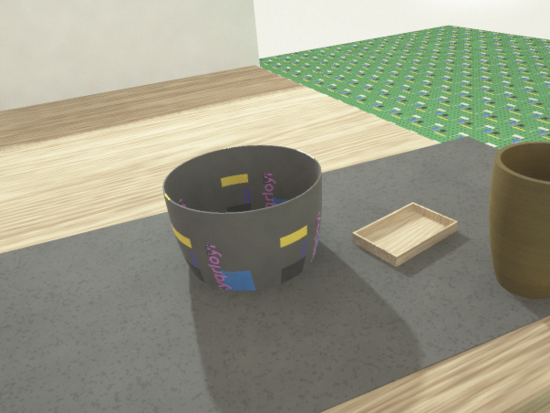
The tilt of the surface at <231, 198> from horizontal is 82 deg.
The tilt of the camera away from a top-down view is 62 deg.
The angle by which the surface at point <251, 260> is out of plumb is 7 deg.
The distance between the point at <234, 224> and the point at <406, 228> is 17 cm.
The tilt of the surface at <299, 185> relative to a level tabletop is 86 deg.
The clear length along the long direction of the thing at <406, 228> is 8 cm.
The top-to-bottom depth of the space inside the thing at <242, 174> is 7 cm.
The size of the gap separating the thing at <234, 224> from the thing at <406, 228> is 3 cm.
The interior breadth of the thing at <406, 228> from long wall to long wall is 5 cm.
